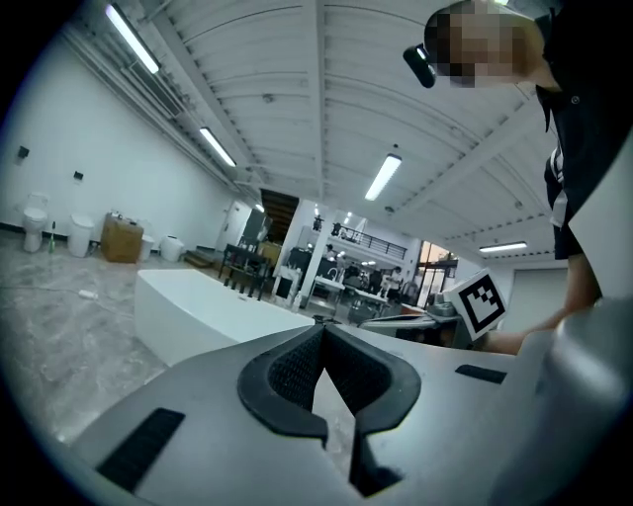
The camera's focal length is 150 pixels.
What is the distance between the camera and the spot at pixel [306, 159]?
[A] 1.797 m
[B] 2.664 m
[B]
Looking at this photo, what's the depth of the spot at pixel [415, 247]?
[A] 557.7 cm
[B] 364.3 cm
[A]
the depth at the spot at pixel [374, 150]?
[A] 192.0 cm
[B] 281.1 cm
[A]
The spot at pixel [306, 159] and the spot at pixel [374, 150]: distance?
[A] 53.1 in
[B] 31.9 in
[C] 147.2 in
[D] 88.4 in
[A]
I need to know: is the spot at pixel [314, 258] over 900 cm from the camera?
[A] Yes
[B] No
[B]
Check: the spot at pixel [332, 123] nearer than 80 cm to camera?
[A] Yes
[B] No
[B]
